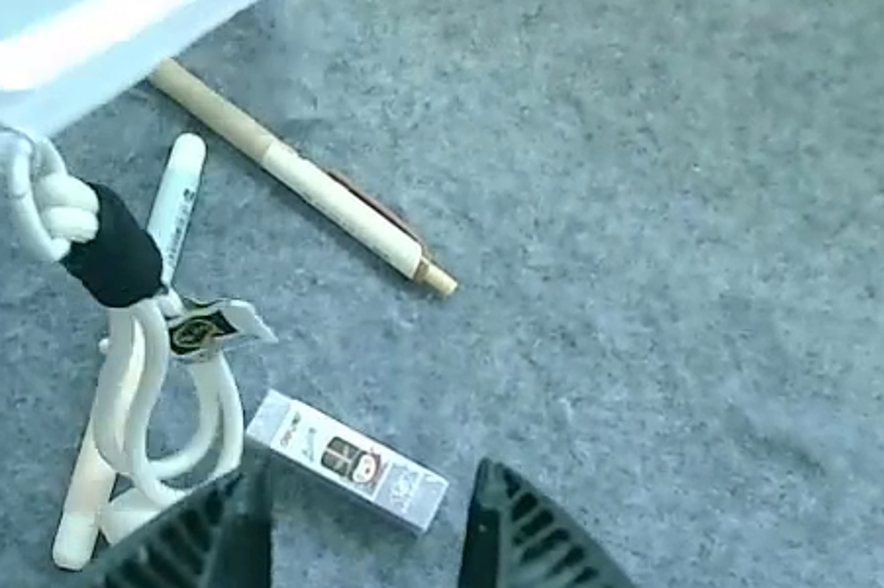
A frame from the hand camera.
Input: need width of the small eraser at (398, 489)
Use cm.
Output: 1.7cm
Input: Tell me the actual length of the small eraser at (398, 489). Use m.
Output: 0.059m
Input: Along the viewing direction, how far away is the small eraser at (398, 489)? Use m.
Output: 0.254m
